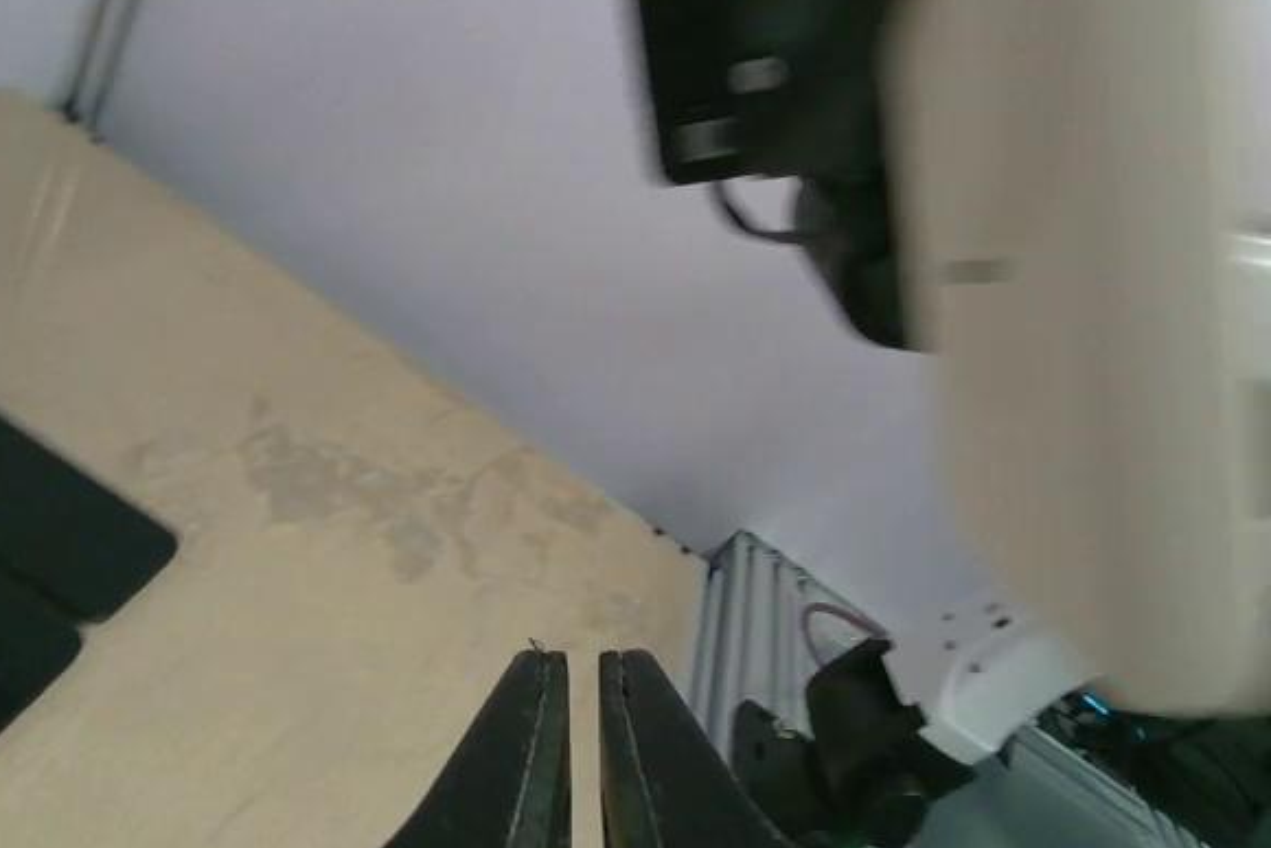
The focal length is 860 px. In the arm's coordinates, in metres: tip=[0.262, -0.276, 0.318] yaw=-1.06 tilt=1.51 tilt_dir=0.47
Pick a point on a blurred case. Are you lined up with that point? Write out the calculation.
Blurred case: pixel (1096, 281)
Going straight down, the gripper lands: below the picture
Offset right in the picture ≈ 0.014 m
Offset up in the picture ≈ 0.005 m
Picture right, in the arm's axes = (cos(yaw), sin(yaw)) = (cos(-1.06), sin(-1.06)) = (0.489, -0.872)
Picture up, in the arm's axes = (-sin(yaw), cos(yaw)) = (0.872, 0.489)
Move = offset right × picture right + offset up × picture up = 0.014 × (0.489, -0.872) + 0.005 × (0.872, 0.489) = (0.011, -0.010) m
New position = tip + move = (0.262, -0.276) + (0.011, -0.010) = (0.273, -0.286) m
Length of the move = √(0.011² + (-0.010)²) = 0.015 m
Lined up (within 0.02 m)? 0.015 < 0.02, so yes
